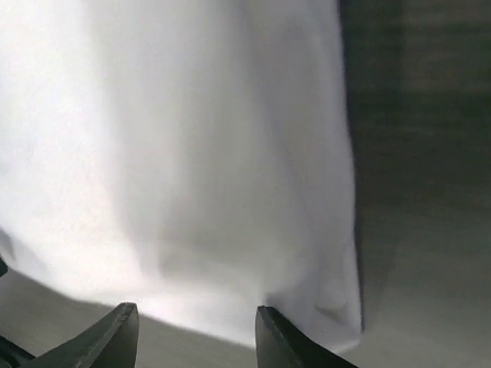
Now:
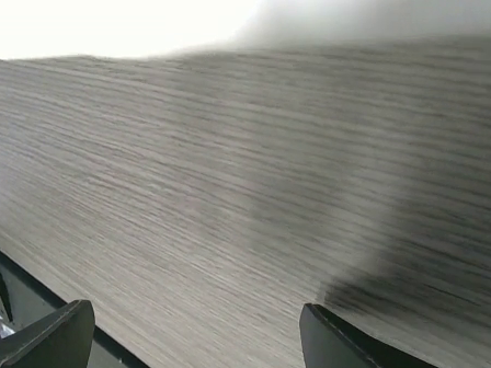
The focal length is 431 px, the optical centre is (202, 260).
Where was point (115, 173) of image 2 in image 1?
hidden
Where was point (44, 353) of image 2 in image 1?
on the gripper
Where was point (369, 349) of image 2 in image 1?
on the gripper
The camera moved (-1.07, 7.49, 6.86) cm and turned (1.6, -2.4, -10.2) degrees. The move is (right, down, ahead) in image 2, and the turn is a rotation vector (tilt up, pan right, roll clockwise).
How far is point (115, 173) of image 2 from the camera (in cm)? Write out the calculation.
In image 1: hidden, so can't triangulate
Depth ≈ 20.7 cm
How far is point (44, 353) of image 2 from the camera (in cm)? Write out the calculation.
In image 1: it moves with the camera, so can't triangulate
Depth ≈ 10.5 cm
